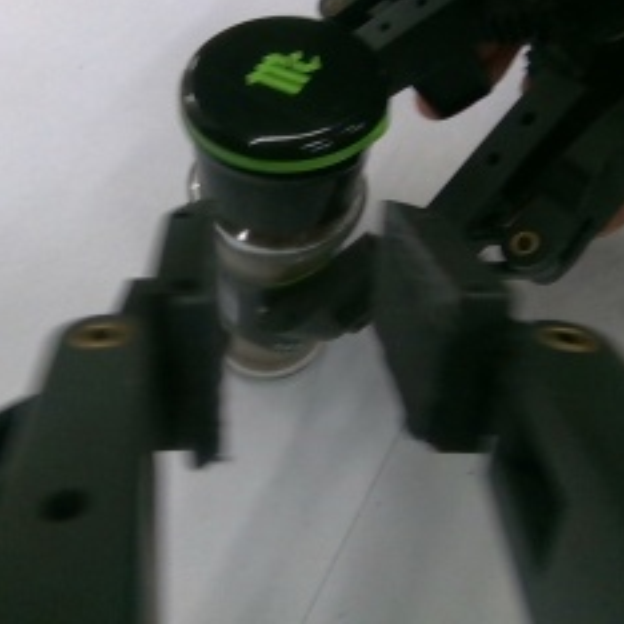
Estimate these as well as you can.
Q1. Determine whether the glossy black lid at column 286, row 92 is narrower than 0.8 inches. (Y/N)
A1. N.

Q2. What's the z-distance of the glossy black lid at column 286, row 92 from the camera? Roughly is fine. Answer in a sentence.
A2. The glossy black lid at column 286, row 92 lies at roughly 4 inches from the camera.

